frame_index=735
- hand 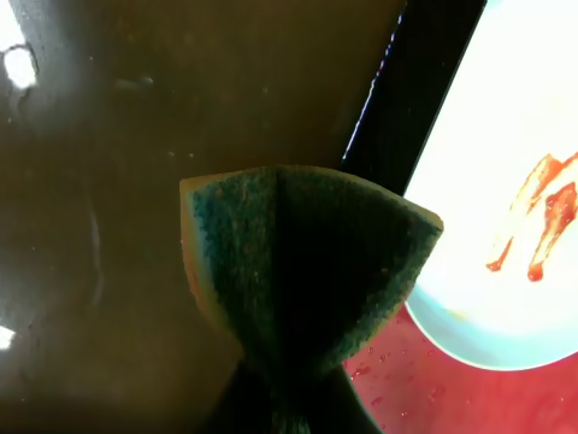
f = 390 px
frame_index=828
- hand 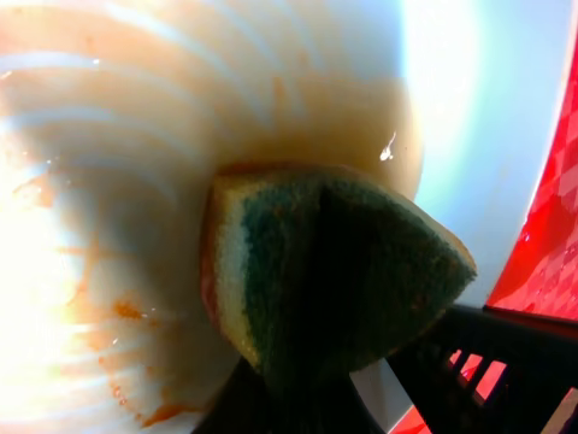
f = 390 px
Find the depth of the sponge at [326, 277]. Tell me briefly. Somewhere near 2.6 in.
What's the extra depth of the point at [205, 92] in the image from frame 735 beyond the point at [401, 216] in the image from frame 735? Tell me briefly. Roughly 2.4 in farther from the camera.
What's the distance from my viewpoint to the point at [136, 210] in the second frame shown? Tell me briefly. It's roughly 2.6 in from the lens.
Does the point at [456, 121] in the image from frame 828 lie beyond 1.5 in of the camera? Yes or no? Yes
